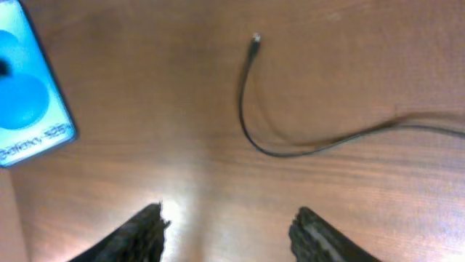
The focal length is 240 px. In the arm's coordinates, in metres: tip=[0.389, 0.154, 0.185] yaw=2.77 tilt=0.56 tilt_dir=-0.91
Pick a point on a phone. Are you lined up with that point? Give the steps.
Phone: pixel (38, 126)
Going straight down, the gripper lands at: (314, 137)
Error right in the picture ≈ -0.219 m
Error up in the picture ≈ 0.018 m
Picture right, in the arm's axes = (cos(yaw), sin(yaw)) = (cos(2.77), sin(2.77)) = (-0.932, 0.363)
Picture up, in the arm's axes = (-sin(yaw), cos(yaw)) = (-0.363, -0.932)
Move = error right * picture right + error up * picture up = -0.219 * (-0.932, 0.363) + 0.018 * (-0.363, -0.932) = (0.198, -0.096) m
Target = tip + move = (0.389, 0.154) + (0.198, -0.096) = (0.587, 0.058) m
Length of the move = sqrt(0.198^2 + (-0.096)^2) = 0.220 m
Lined up (within 0.02 m)? 0.220 >= 0.02, so no
